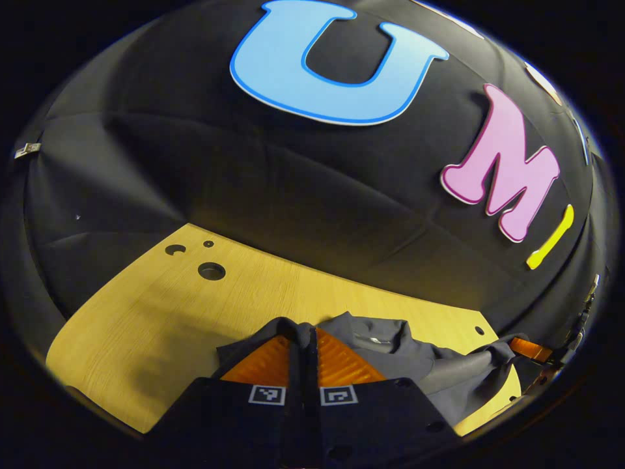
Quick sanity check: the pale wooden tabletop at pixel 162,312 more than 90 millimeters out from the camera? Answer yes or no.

Yes

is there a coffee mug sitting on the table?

no, there's no coffee mug on the table.

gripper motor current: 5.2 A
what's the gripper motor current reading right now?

5.2 A

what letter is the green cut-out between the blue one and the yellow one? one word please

m, though it's pink

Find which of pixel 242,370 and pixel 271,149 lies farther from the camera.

pixel 271,149

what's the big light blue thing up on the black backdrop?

it's a cut-out of the letter u.

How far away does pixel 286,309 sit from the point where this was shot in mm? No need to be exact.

I'd say 354 millimeters.

